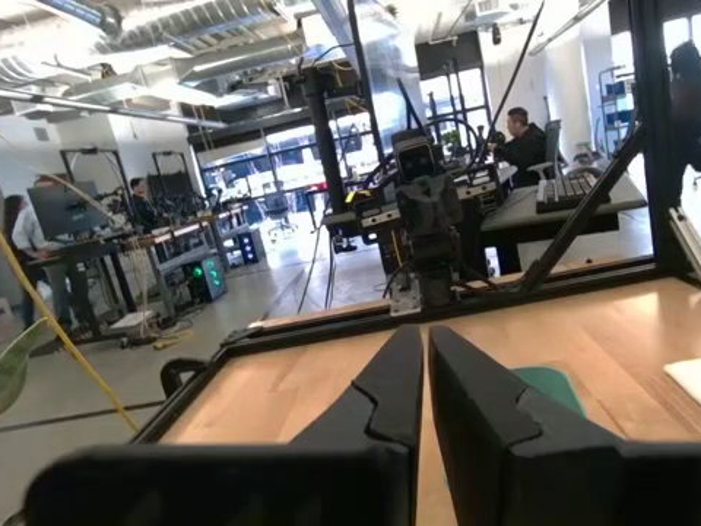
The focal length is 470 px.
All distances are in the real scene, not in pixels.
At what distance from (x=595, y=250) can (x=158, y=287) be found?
13.839ft

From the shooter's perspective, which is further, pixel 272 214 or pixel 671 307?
pixel 272 214

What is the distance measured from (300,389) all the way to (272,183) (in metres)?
4.754

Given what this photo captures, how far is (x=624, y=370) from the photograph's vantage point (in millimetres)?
474

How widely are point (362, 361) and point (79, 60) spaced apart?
4847mm

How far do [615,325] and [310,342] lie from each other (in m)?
0.454

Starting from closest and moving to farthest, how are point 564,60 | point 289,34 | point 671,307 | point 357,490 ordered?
point 357,490, point 671,307, point 564,60, point 289,34

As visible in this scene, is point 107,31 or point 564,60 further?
point 564,60

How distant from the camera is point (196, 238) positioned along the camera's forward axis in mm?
4979

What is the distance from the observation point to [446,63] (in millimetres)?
4810

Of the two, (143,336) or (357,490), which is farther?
(143,336)

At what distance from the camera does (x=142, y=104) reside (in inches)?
209.22

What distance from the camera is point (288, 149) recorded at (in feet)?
16.963

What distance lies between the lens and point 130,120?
5.299 metres

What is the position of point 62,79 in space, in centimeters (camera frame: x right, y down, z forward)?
(-286.5, -182.7, 490.7)

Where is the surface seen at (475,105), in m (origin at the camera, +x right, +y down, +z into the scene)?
(1.314, -1.643, 4.878)

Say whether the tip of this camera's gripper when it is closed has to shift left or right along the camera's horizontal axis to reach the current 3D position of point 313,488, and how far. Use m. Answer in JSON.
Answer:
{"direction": "left", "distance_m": 0.021}

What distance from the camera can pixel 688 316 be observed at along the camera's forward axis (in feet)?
1.820

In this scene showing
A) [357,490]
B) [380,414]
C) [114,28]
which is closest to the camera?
[357,490]

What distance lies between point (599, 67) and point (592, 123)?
519 mm

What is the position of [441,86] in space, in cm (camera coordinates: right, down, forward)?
(94.8, -181.2, 482.7)

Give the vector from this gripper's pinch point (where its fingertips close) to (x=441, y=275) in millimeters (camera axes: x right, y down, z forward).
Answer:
(130, 0, 644)

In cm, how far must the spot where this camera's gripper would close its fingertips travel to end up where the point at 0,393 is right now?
14.0

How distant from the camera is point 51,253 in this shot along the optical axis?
404.7 centimetres

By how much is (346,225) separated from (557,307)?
0.679 metres

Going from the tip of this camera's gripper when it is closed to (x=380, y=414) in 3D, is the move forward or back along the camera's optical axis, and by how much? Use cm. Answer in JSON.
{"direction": "back", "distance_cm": 4.4}

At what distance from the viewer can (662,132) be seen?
64.9 centimetres
